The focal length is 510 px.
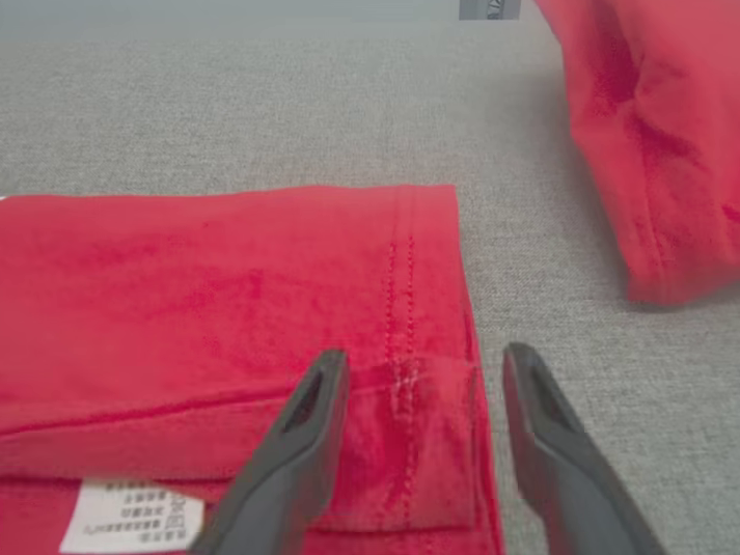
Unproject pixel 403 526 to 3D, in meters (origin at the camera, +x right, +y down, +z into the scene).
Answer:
(0.006, 0.048, 0.095)

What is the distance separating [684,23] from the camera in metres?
0.144

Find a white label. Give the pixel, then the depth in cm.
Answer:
[134, 517], 10.2 cm

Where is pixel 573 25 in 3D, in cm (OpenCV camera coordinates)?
(6.8, -8.4, 17.1)

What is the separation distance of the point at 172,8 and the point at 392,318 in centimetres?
57.7

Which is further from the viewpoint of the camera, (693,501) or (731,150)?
(731,150)

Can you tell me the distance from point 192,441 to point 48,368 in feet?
0.142

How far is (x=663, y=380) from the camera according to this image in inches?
4.98

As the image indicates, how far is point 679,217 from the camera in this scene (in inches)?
4.99

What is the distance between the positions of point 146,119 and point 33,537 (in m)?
0.178

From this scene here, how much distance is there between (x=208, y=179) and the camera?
193 millimetres

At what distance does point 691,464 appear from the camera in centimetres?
11.2

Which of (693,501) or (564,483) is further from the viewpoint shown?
(693,501)

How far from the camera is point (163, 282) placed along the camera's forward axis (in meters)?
0.142

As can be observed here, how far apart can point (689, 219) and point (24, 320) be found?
0.172 metres

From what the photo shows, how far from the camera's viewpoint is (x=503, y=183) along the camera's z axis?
0.183 meters

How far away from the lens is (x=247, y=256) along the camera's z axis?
143 mm
